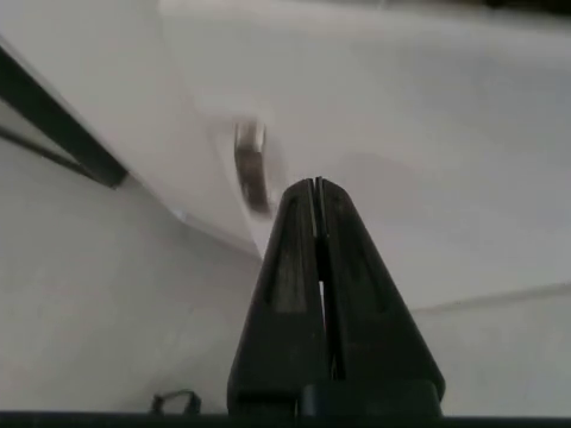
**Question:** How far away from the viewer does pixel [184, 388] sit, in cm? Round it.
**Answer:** ~81 cm

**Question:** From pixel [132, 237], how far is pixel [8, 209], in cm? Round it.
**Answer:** ~33 cm

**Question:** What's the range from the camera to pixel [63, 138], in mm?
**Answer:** ~741 mm

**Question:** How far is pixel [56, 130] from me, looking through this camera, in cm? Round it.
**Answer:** ~72 cm

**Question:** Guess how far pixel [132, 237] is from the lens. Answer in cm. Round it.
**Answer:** ~91 cm

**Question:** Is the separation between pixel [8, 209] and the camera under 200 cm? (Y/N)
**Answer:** Y

